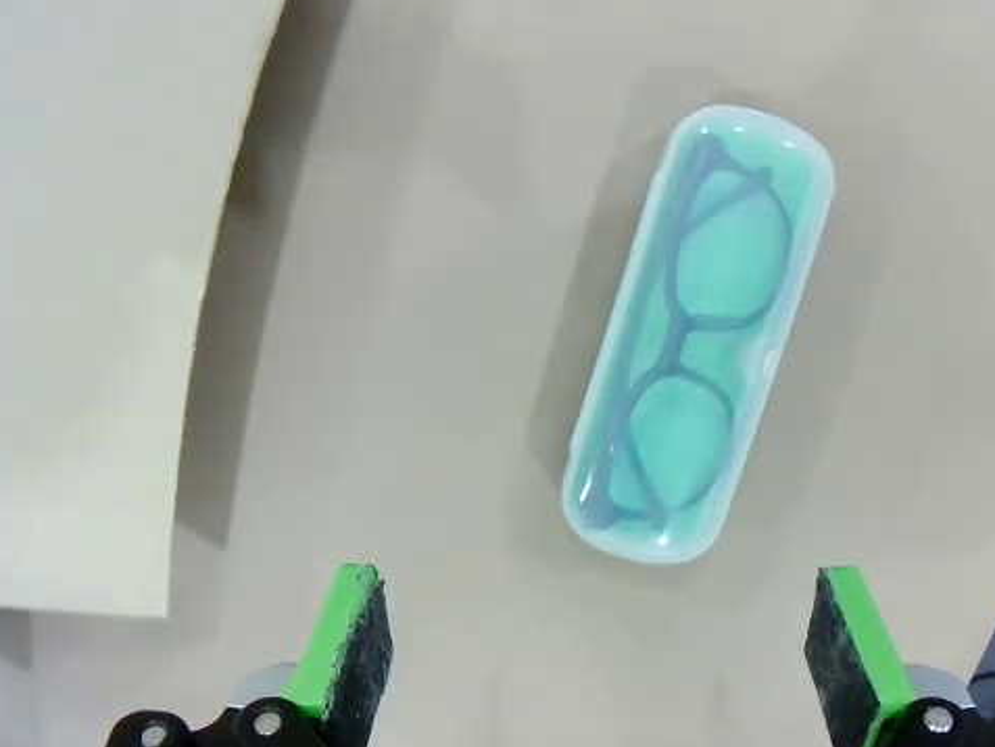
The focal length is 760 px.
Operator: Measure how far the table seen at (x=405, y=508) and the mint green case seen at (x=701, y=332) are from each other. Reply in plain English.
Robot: They're about 0.137 m apart.
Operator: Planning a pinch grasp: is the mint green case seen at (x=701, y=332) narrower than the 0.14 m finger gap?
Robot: yes
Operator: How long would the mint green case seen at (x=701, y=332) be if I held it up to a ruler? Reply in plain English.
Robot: Around 0.171 m, longest side.
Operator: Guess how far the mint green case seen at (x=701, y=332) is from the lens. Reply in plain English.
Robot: Close to 0.266 m.
